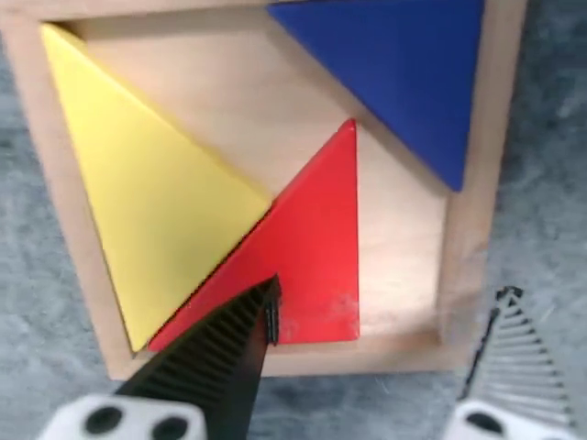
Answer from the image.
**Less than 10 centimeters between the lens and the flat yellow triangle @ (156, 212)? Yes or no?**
no

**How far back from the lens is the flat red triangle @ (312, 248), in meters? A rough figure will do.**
0.13 meters

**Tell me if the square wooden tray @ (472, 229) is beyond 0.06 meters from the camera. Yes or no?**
yes

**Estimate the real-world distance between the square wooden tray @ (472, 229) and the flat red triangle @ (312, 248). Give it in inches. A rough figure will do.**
2 inches

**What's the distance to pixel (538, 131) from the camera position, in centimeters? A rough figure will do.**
11 centimeters

